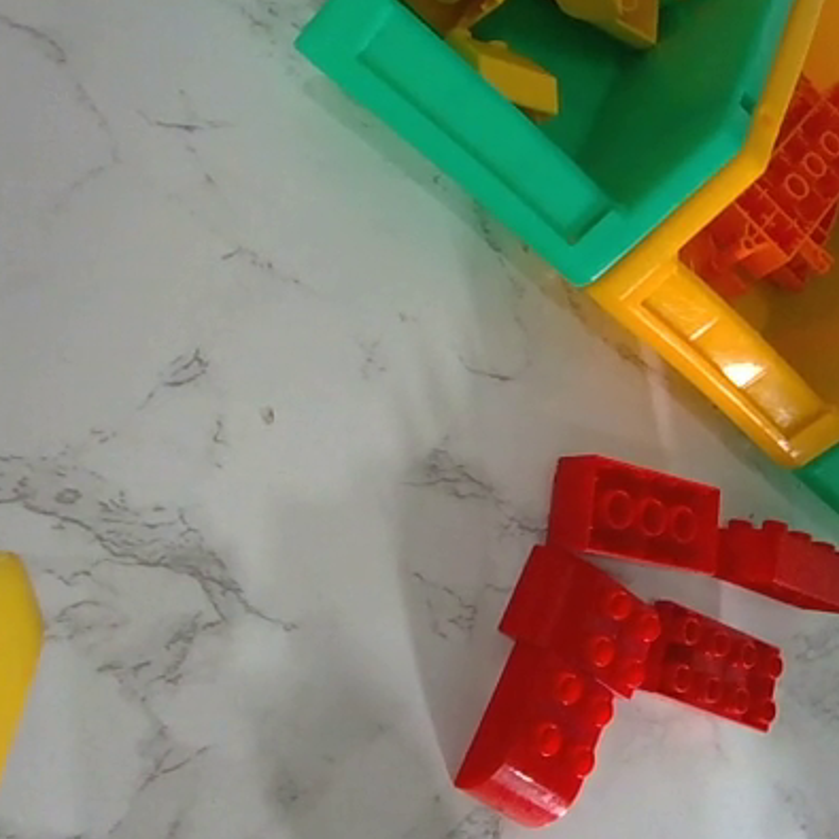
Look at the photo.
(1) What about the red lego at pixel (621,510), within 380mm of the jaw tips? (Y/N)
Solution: Y.
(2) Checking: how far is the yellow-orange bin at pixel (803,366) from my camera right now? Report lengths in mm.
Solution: 336mm.
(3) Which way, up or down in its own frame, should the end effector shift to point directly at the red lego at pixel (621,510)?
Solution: Down.
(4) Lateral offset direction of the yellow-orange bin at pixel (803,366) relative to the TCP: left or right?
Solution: Right.
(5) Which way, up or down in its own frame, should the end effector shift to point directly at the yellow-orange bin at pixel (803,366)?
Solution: Down.
